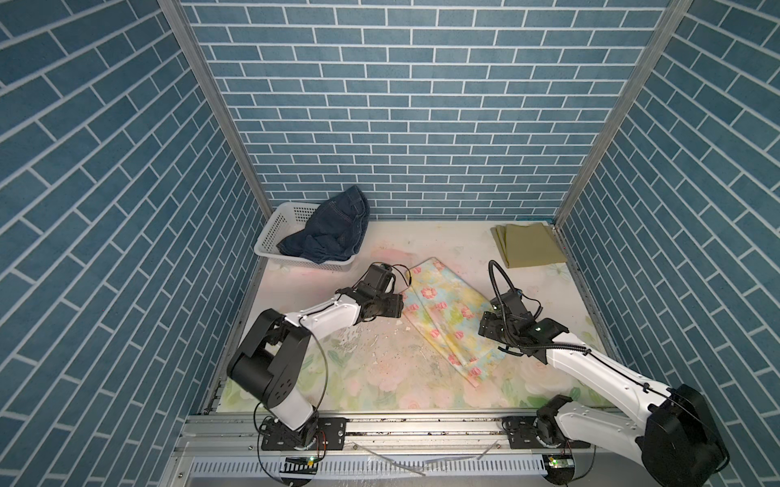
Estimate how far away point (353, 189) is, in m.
1.132
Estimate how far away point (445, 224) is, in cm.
123.8
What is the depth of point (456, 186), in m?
1.142
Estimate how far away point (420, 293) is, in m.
1.005
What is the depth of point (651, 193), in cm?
81.0
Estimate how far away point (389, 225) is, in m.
1.227
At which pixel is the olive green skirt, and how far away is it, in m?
(536, 244), 1.132 m
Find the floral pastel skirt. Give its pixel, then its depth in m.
(454, 312), 0.961 m
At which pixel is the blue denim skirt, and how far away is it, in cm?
(338, 227), 116.5 cm
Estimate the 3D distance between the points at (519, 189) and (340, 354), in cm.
88.1
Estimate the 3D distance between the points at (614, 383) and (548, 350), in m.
0.114
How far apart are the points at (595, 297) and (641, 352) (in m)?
0.244
